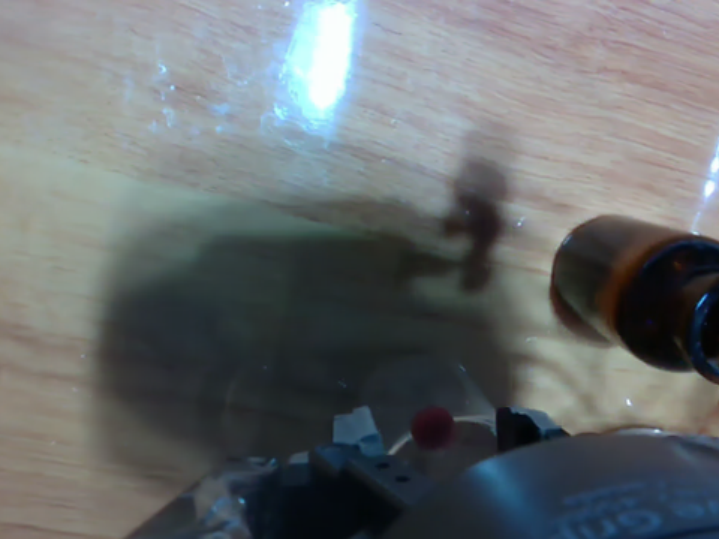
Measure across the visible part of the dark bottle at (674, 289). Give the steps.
Actual size ≈ 5.2 cm
Edge pixels: (654, 364), (690, 234)
Size in the image = √((690 - 654)² + (364 - 234)²) = 135 px
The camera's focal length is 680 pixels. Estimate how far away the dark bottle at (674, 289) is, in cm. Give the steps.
Distance = focal length · actual size / size in the image = 680 · 5.2 / 135 = 26.2 cm
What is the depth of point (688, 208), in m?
0.333
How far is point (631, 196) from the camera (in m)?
0.330
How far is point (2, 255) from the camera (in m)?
0.320
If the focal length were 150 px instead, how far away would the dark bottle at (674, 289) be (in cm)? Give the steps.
Distance = focal length · actual size / size in the image = 150 · 5.2 / 135 = 5.8 cm
